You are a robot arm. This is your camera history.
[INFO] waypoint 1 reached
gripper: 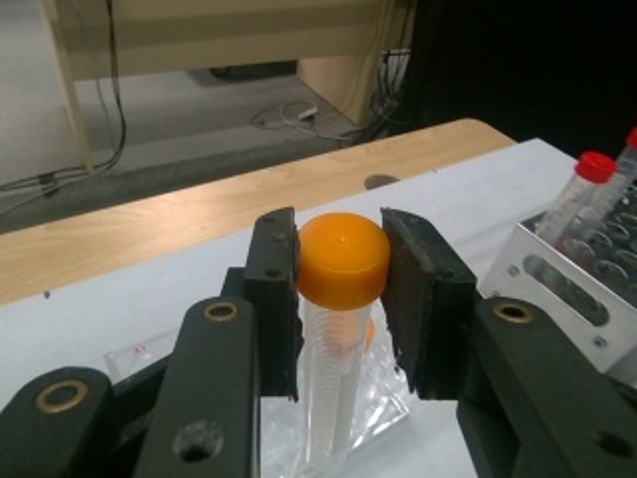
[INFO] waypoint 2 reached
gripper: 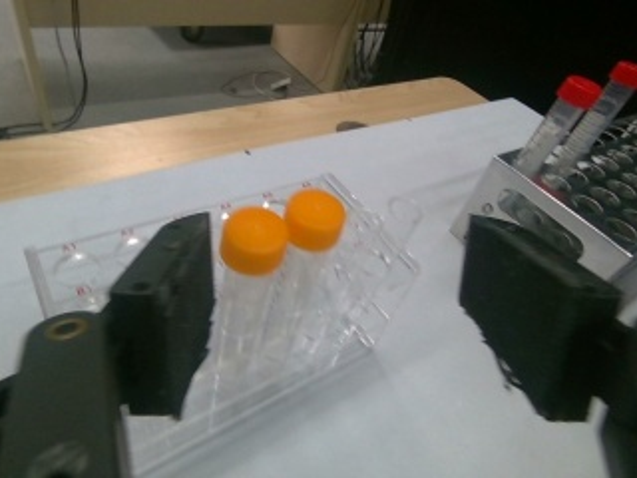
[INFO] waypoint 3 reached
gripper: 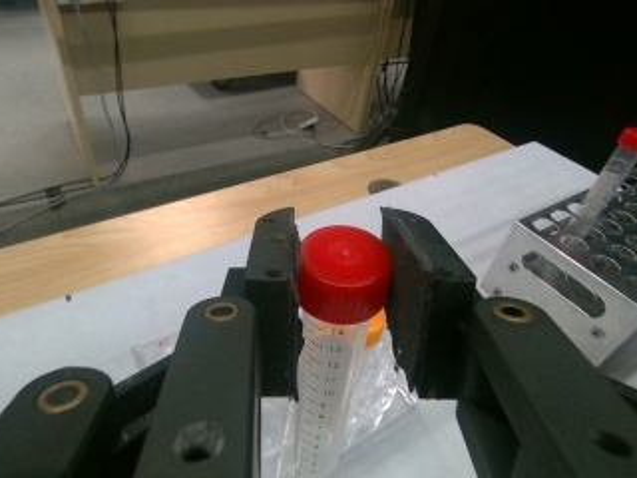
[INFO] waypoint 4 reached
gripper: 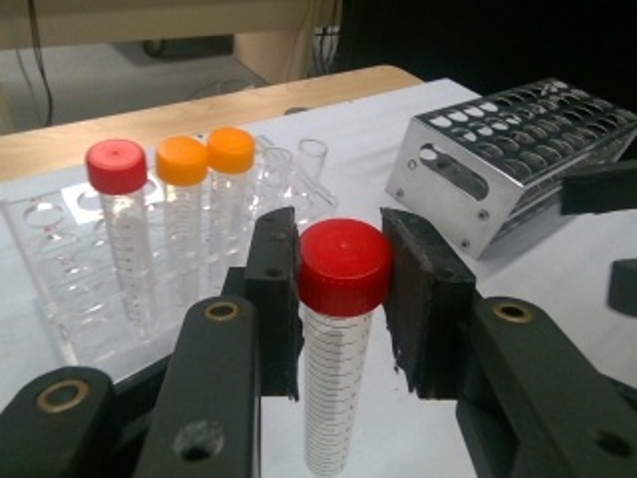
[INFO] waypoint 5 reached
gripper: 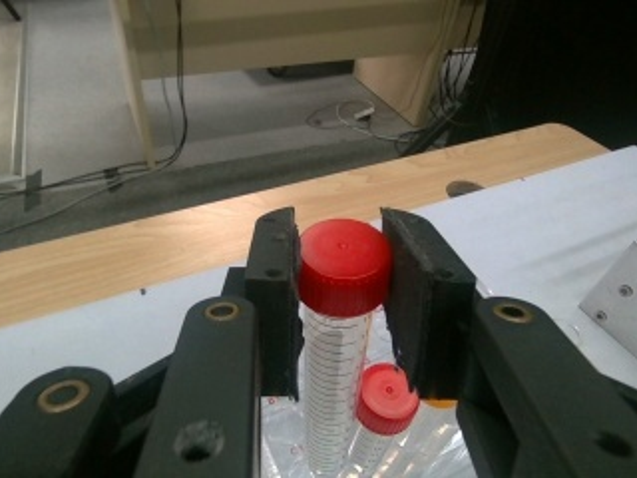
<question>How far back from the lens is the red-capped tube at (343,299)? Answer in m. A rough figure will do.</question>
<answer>0.1 m</answer>
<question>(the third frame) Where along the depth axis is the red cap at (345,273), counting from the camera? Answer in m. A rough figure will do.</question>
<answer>0.1 m</answer>
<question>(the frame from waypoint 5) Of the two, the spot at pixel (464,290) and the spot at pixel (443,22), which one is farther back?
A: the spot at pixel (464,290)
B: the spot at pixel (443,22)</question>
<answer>B</answer>
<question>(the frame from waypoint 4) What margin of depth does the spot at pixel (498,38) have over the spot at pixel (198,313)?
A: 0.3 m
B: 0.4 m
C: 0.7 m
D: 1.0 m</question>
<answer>D</answer>
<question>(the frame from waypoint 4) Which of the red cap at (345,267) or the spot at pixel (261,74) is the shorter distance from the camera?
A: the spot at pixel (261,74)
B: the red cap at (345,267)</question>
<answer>B</answer>
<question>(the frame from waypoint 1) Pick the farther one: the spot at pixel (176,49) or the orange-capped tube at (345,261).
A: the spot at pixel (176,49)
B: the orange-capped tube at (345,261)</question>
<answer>A</answer>
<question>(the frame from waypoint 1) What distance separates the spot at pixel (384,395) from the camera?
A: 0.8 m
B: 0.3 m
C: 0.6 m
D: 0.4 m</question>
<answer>B</answer>
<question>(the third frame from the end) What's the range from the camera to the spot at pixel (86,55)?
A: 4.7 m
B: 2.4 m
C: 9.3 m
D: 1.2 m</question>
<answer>D</answer>
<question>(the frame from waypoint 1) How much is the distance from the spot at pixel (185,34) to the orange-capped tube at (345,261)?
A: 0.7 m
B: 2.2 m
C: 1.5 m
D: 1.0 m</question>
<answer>C</answer>
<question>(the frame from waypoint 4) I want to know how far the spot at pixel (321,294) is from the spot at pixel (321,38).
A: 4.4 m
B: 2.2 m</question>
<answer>B</answer>
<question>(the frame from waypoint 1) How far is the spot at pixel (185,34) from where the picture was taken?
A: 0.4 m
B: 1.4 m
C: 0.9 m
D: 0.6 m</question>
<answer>B</answer>
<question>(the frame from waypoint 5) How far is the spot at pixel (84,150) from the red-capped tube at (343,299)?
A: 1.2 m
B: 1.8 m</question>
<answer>B</answer>
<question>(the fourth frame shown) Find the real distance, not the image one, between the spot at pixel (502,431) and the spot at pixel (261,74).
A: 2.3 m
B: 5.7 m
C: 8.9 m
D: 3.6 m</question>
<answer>A</answer>
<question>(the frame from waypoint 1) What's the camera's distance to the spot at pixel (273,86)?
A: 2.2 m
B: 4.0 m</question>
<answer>A</answer>
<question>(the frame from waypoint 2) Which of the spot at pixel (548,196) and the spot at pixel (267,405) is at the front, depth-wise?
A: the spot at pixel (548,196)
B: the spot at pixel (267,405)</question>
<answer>B</answer>
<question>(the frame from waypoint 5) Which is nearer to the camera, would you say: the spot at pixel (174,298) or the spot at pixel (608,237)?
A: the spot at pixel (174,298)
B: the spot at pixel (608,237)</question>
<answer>A</answer>
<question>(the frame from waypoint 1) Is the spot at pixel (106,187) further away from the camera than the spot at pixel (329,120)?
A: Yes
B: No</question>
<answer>B</answer>
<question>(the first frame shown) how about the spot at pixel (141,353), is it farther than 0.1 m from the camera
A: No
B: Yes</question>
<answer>B</answer>
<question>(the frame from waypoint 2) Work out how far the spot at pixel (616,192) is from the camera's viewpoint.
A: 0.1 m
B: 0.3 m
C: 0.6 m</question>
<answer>B</answer>
